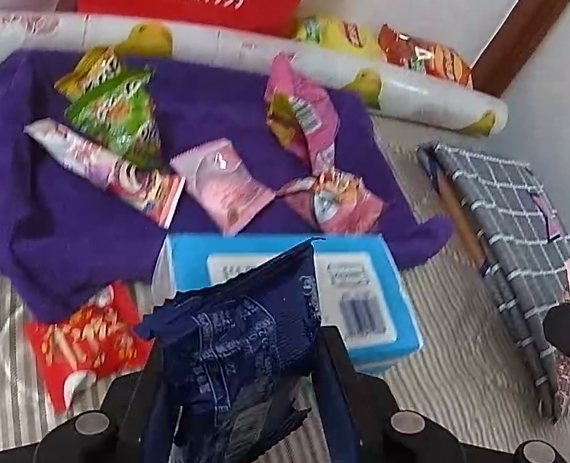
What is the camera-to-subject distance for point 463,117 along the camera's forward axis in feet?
1.932

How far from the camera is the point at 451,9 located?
2.093 feet

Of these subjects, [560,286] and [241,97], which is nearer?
[241,97]

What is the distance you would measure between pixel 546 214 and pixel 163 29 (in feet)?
1.741

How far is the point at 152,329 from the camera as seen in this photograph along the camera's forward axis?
10.0 cm

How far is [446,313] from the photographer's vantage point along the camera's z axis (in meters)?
0.393

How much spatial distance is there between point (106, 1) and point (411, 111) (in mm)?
387

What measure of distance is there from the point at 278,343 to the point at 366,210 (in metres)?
0.241

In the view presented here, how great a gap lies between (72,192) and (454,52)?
635mm

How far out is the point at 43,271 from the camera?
224 millimetres

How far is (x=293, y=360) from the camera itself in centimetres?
10.9

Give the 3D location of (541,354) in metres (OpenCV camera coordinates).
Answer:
(0.252, 0.119, 0.374)

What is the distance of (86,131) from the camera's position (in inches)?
12.06

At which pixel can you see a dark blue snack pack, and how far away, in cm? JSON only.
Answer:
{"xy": [238, 375], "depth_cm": 10.2}

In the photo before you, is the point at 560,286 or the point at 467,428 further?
the point at 560,286

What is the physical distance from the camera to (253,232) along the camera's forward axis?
339 millimetres

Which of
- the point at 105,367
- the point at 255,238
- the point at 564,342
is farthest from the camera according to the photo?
the point at 255,238

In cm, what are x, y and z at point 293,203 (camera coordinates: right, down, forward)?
(0.7, -2.3, 36.8)
